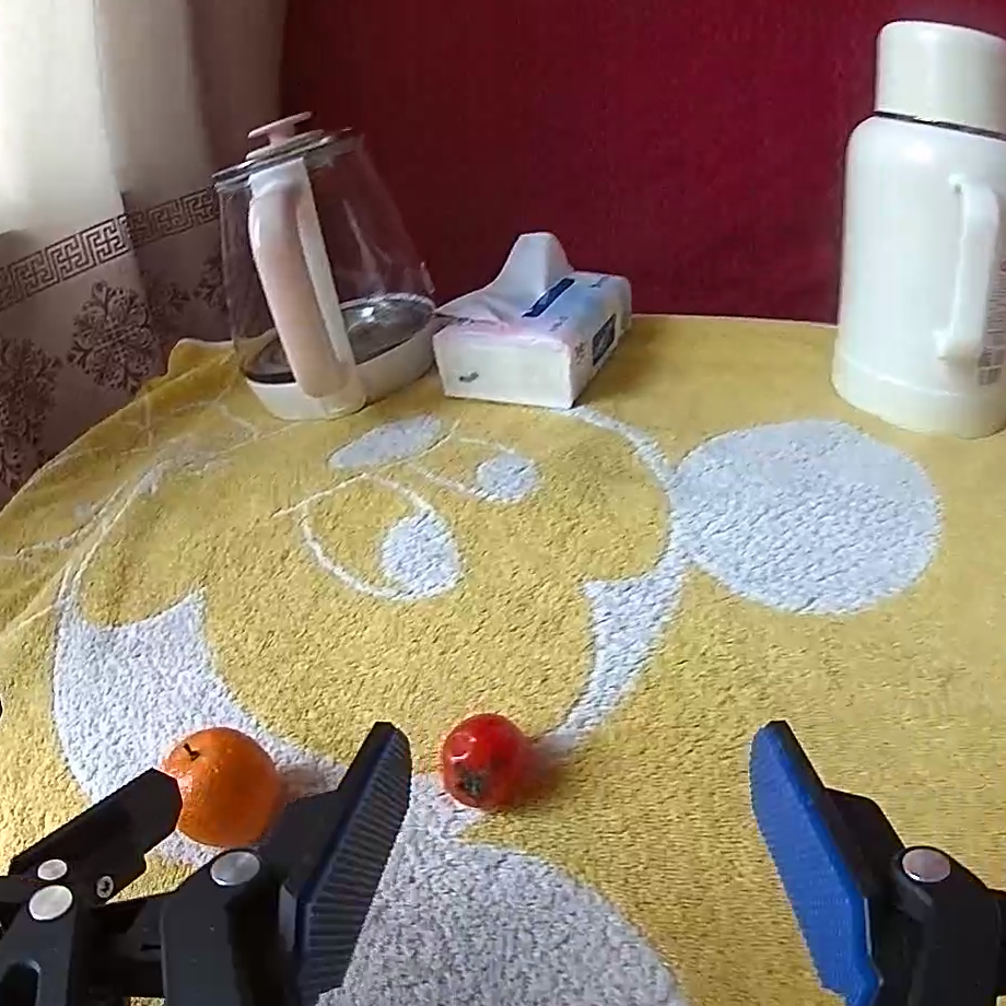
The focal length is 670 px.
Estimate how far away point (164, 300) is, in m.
0.72
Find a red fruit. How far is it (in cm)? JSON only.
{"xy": [487, 755], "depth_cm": 18.8}
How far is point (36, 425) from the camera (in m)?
0.60
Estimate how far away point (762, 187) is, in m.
0.74
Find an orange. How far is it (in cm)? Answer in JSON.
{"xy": [232, 794], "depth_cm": 17.6}
